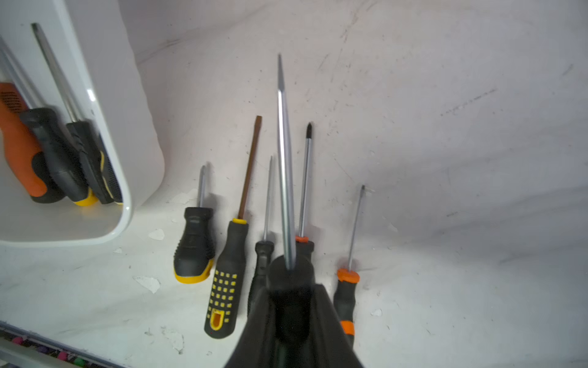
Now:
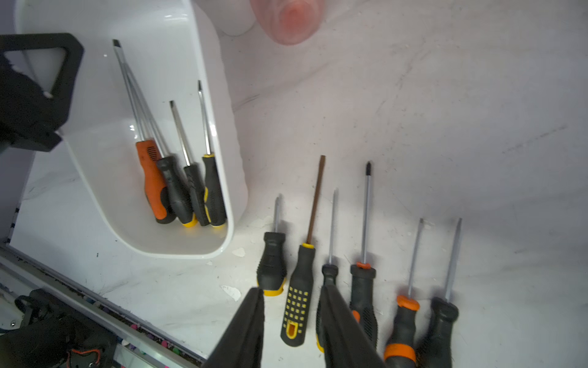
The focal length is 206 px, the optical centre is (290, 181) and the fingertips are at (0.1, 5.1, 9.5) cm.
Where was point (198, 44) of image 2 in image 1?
out of view
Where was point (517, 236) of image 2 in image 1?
[450, 200]
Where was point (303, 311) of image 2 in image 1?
[231, 296]
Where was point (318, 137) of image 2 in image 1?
[253, 94]
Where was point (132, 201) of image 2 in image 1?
out of view
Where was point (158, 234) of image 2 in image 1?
[35, 216]
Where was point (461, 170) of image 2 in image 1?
[403, 132]
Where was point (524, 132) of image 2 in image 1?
[460, 94]
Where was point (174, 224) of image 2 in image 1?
[61, 203]
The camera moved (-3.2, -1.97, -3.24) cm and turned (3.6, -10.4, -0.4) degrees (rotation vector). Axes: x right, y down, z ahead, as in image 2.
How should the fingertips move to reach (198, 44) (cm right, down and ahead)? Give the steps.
Same point in image 1: out of view, so can't triangulate
Depth ≈ 15.1 cm
Right of the camera ≈ -6.7 cm
Down from the camera ≈ -9.4 cm
Offset = (right, down, depth) - fingertips = (-6.7, -9.4, 15.1) - (0.1, 5.1, 9.5) = (-6.8, -14.5, 5.6) cm
Between the fingers? no
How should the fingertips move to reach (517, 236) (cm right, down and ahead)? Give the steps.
Same point in image 1: (450, 200)
Lens distortion: small, but non-square pixels can throw off triangulation
Depth ≈ 19.0 cm
Right of the camera ≈ 20.9 cm
Down from the camera ≈ 4.8 cm
Offset = (right, down, depth) - fingertips = (20.9, 4.8, 19.0) - (0.1, 5.1, 9.5) = (20.8, -0.3, 9.5) cm
Between the fingers? no
